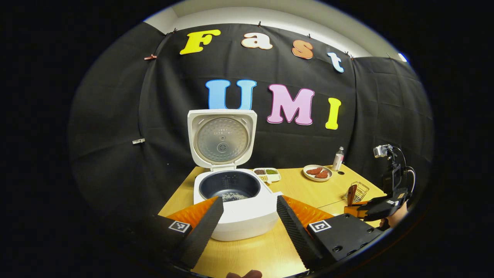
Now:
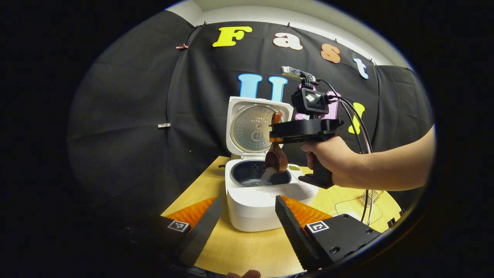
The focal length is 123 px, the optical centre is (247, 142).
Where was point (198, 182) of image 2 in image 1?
[177, 194]
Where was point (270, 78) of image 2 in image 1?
[238, 82]
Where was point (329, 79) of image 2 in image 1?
[300, 76]
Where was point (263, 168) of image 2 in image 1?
[234, 178]
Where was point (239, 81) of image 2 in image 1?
[206, 89]
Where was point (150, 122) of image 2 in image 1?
[125, 140]
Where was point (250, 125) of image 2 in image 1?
[213, 137]
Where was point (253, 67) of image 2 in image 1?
[220, 72]
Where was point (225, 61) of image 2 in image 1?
[193, 68]
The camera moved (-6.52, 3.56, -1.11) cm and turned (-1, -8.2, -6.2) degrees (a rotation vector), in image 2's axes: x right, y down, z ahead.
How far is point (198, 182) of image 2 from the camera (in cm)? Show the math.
In image 1: (177, 194)
Lens distortion: too large to triangulate
Depth ≈ 49.6 cm
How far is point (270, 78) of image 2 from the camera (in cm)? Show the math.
In image 1: (238, 82)
Lens distortion: too large to triangulate
Depth ≈ 71.3 cm
